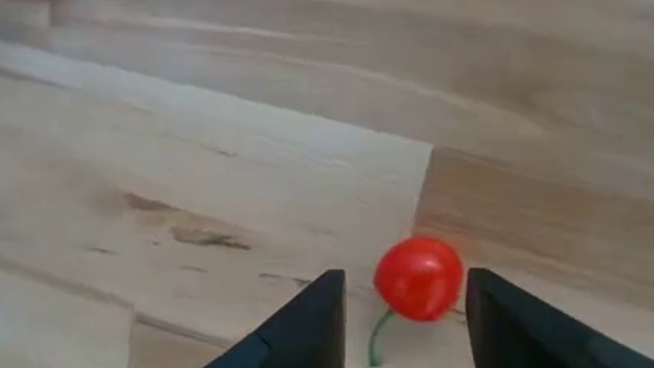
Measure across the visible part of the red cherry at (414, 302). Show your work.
Real size ≈ 2.2 cm
Edge pixels: (382, 300), (453, 306)
Size in pixels = √((453 - 382)² + (306 - 300)²) = 71 px
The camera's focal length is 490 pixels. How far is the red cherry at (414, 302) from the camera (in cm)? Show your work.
Depth = focal length · real size / size in pixels = 490 · 2.2 / 71 = 15.2 cm
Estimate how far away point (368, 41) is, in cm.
15.7
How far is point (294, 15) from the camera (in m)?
0.160
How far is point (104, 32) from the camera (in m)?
0.178
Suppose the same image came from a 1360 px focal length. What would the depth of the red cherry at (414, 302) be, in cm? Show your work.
Depth = focal length · real size / size in pixels = 1360 · 2.2 / 71 = 42.1 cm
